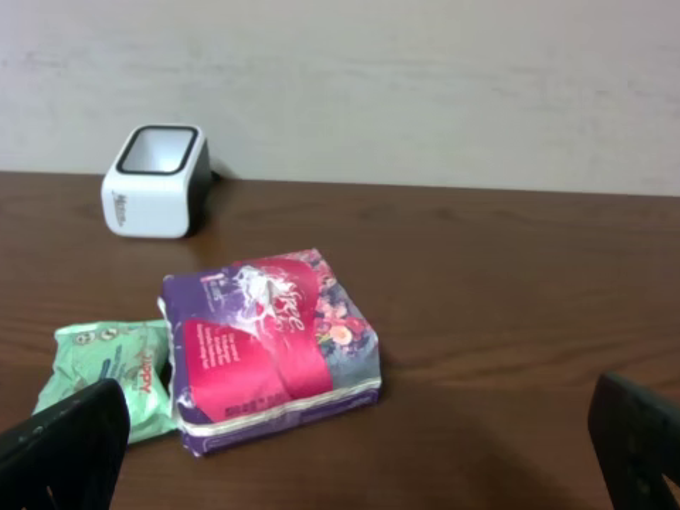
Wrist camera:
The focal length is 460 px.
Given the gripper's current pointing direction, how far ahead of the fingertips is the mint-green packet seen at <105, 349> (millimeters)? Around 172 mm forward.
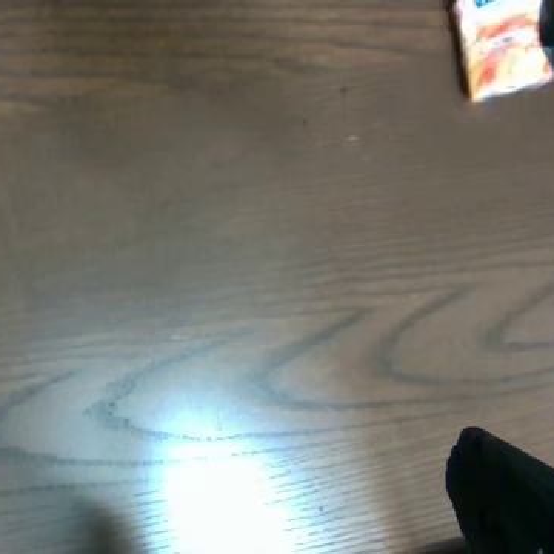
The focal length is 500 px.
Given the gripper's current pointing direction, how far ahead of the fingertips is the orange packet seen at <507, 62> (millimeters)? Around 336 mm forward.
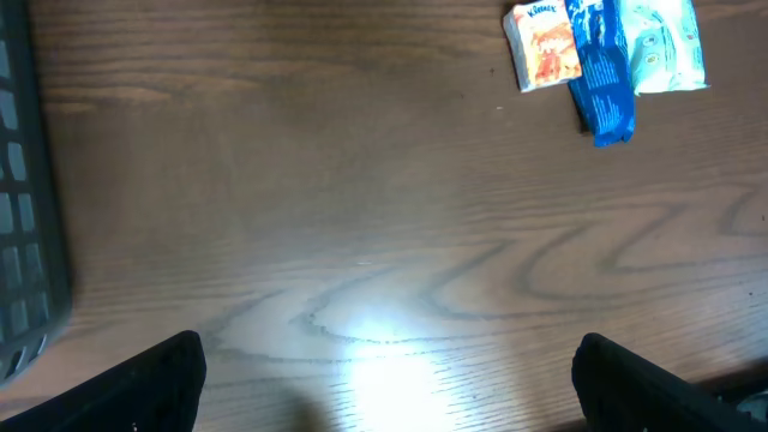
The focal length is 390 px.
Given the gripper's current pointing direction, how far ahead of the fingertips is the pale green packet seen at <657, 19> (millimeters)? Around 349 mm forward.
